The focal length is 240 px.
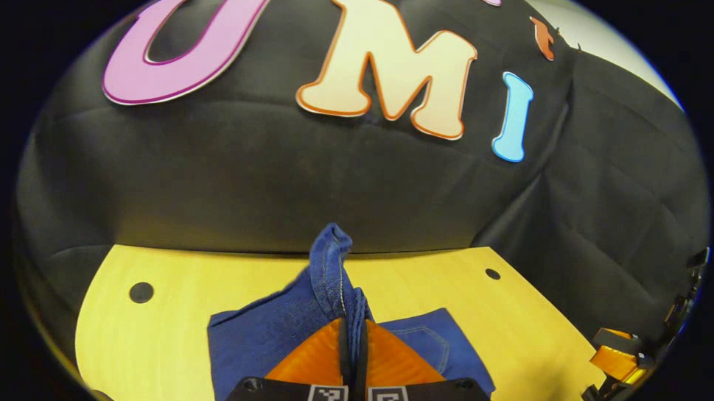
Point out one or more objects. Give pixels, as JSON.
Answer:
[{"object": "cuffs", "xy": [331, 265]}]

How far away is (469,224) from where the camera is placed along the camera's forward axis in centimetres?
60.1

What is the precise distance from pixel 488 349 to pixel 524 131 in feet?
2.029

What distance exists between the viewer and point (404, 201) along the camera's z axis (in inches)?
18.66

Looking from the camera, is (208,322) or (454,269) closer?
(208,322)

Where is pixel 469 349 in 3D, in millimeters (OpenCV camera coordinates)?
(177, 256, 264)

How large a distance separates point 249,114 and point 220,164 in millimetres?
95

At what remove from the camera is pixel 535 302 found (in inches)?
17.52

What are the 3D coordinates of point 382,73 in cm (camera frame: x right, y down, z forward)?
(3.8, -23.2, 32.7)

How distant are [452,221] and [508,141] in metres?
0.289

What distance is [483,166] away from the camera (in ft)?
1.676

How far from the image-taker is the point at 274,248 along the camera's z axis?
0.431 m

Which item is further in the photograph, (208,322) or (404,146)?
(404,146)

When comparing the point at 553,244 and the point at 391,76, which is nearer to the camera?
the point at 391,76

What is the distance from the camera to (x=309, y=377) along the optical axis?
69 millimetres

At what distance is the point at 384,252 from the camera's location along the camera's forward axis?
0.542 metres

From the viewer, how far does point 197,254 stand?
1.272ft

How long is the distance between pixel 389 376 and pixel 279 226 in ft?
1.218
